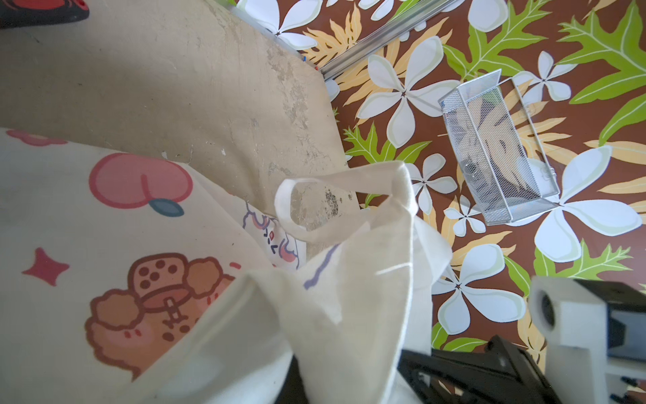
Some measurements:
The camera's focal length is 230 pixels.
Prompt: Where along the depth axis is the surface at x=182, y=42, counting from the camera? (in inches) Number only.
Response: 10.8

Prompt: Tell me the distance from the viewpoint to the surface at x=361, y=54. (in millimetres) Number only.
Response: 646

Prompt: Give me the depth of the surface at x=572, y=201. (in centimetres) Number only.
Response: 47.5

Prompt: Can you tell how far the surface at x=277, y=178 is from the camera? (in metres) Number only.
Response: 0.366

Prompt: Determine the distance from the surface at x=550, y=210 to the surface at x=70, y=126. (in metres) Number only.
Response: 0.770

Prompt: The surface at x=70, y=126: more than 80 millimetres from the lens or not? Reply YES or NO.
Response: YES

